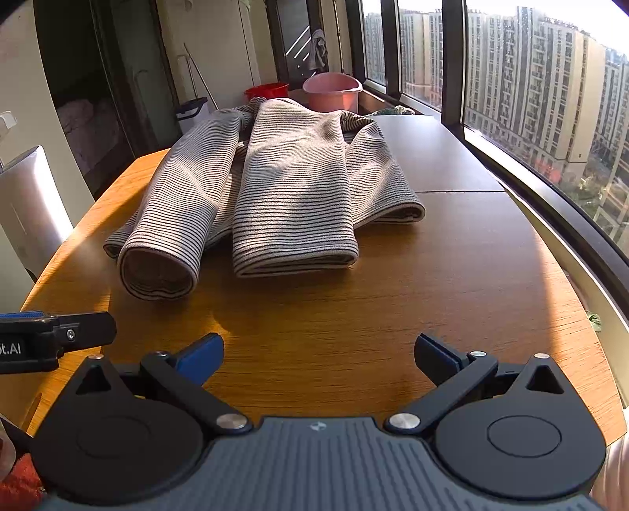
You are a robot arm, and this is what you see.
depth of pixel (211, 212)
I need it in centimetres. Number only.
25.3
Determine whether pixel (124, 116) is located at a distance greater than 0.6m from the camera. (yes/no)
Yes
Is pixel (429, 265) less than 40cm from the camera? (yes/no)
Yes
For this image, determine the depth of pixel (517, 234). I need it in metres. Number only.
0.222
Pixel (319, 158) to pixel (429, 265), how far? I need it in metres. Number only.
0.153
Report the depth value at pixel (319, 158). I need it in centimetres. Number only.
28.4
